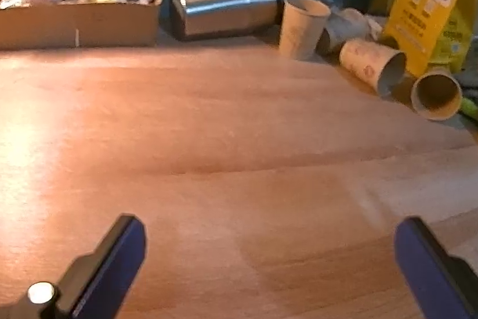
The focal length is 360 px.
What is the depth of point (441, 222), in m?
0.33
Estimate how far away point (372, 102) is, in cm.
48.3
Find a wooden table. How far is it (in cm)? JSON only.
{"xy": [177, 158], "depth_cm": 31.7}
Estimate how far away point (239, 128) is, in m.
0.37
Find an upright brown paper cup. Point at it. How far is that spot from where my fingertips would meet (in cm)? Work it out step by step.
Where the fingertips would meet: pixel (266, 221), depth ≈ 13.1 cm
Upright brown paper cup: pixel (300, 26), depth ≈ 49.7 cm
Ahead = object depth - fingertip depth = 49.7 - 13.1 = 36.6 cm
Right of the fingertips ≈ 4.7 cm
Down from the fingertips ≈ -18.1 cm
Straight-line distance = sqrt(ahead^2 + right^2 + down^2) = sqrt(36.6^2 + 4.7^2 + (-18.1)^2) = 41.1 cm
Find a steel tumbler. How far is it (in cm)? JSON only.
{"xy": [226, 7], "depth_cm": 49.3}
